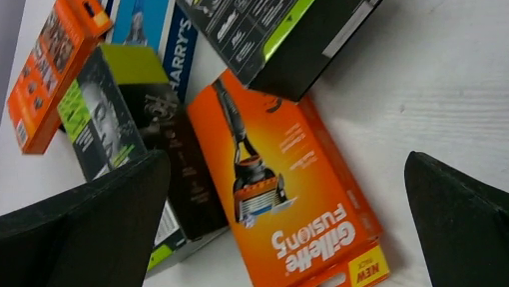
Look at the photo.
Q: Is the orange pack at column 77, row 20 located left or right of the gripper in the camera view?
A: Left
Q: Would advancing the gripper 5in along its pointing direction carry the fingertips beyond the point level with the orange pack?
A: No
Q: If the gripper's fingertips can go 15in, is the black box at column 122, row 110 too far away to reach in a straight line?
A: No
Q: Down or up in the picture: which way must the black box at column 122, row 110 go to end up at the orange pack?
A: Up
